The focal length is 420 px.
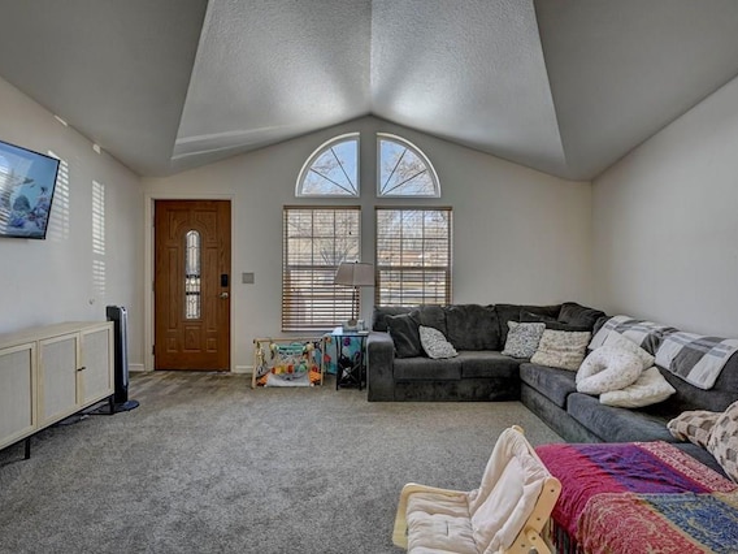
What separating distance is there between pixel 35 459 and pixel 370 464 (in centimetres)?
220

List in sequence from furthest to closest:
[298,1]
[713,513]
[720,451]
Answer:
[298,1] → [720,451] → [713,513]

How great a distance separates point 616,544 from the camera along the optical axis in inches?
50.0

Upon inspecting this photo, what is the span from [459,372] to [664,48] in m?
2.87

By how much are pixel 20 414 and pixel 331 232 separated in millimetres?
3333

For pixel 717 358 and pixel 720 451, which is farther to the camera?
pixel 717 358

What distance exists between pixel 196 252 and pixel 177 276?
0.37 meters

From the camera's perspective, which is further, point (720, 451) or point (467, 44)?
point (467, 44)

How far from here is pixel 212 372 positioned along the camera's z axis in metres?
5.06

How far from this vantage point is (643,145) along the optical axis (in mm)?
3892

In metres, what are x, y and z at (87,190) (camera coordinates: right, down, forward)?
(-2.70, -0.83, 4.03)

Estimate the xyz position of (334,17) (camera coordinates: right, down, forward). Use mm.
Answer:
(-254, -1914, 3081)

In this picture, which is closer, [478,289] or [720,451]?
[720,451]

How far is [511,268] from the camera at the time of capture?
5046 mm

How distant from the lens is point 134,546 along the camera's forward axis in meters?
1.87

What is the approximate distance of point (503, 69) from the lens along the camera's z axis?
3.28 m

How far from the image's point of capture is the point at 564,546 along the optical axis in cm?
155

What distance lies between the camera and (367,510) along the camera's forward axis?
2158mm

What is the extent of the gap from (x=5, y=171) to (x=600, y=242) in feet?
18.1

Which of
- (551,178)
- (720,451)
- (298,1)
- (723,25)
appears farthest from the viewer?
(551,178)

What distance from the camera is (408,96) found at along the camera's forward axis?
166 inches

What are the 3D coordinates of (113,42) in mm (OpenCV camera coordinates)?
(-1655, -1521, 2719)

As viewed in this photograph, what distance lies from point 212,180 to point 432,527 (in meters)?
4.64
